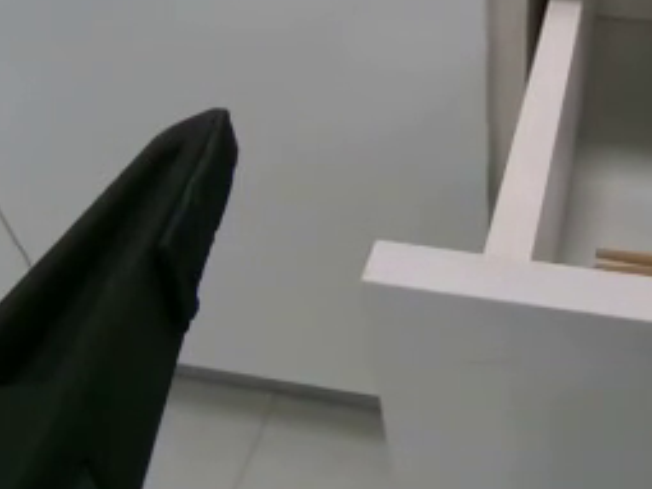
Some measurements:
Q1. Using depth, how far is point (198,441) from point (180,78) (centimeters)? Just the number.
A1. 76.7

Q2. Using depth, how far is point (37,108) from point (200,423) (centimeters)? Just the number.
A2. 70.8

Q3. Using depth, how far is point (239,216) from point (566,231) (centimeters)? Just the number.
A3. 22.3

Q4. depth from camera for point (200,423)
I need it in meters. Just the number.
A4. 1.198

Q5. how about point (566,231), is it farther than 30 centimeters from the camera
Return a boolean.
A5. true

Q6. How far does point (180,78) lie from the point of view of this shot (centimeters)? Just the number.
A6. 51.0

